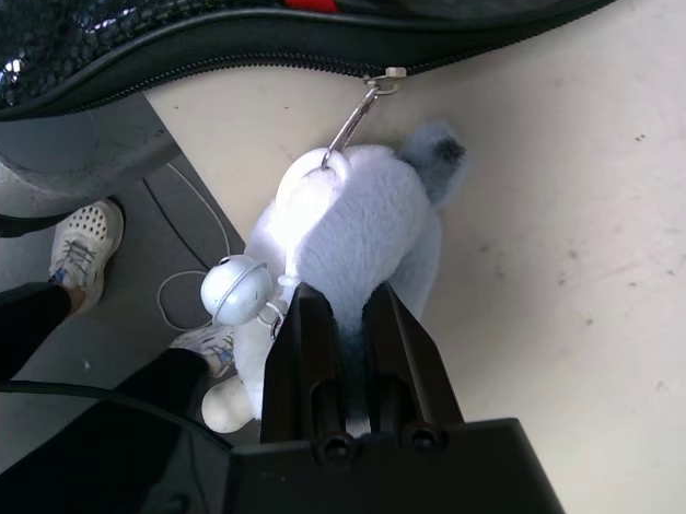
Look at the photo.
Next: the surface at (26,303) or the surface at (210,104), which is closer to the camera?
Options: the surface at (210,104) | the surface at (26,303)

the surface at (210,104)

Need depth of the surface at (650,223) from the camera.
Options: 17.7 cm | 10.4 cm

17.7 cm

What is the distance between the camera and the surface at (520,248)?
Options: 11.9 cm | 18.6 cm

18.6 cm

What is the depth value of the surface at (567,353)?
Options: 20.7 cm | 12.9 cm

20.7 cm

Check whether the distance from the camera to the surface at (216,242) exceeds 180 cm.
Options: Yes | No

No

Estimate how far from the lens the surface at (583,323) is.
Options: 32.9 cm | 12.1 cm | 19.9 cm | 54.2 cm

19.9 cm

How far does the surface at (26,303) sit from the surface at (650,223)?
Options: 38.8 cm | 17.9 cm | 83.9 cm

83.9 cm

